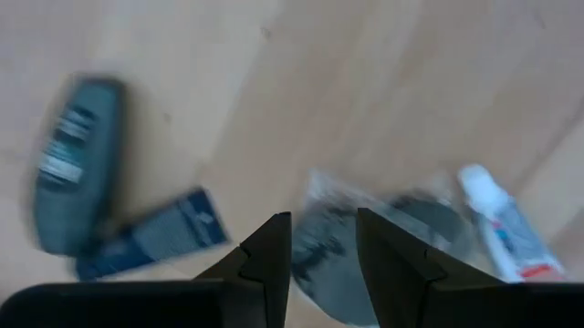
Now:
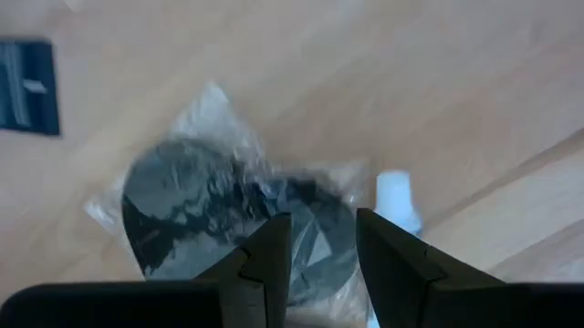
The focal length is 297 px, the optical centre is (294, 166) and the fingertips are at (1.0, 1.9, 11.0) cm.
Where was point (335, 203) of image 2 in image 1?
[435, 206]
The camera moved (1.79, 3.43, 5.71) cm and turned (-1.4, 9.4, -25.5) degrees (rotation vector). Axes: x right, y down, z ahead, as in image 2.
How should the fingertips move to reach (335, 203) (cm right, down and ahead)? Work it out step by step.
Match in image 1: (435, 206)
Lens distortion: small
Corrected for the turn = (435, 206) rotated by (1.4, -9.4, 25.5) degrees = (353, 240)
Disparity in y = 240 - 203 = 37 px
Pixels from centre = 240 - 166 = 74 px
Depth = (focal length * move down - pixels from centre * move ahead) / disparity = (297 * 3.43 - 74 * 5.71) / 37 = (1018.71 - 422.54) / 37 = 596.17 / 37 = 16.1 cm
Right of the camera = (x - centre x) * depth / focal length = (335 - 294) * 16.1 / 297 = 2.2 cm
Down from the camera = (y - centre y) * depth / focal length = (203 - 166) * 16.1 / 297 = 2.0 cm
From the fingertips = (right, down, depth) - fingertips = (2.2, 2.0, 16.1) - (1.0, 1.9, 11.0) = (1.2, 0.1, 5.1) cm
Between the fingers? no
